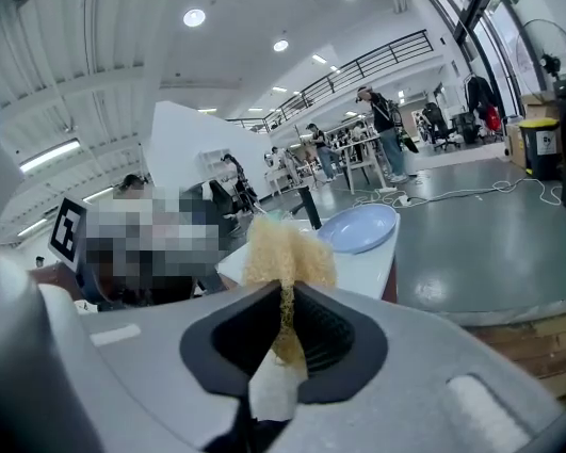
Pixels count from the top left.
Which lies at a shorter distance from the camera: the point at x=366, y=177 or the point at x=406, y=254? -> point at x=406, y=254
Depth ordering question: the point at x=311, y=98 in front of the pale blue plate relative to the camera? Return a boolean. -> false
